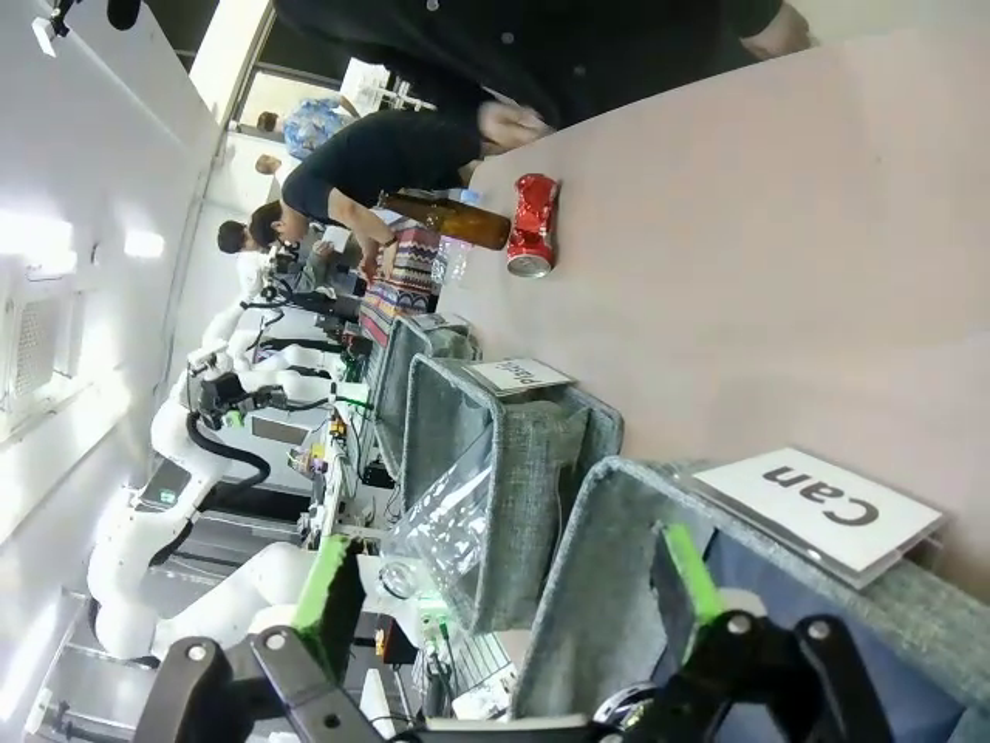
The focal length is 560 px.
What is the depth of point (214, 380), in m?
0.914
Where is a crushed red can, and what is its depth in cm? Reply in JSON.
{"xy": [531, 239], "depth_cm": 62.5}
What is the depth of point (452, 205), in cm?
76.9
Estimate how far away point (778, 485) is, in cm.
24.6
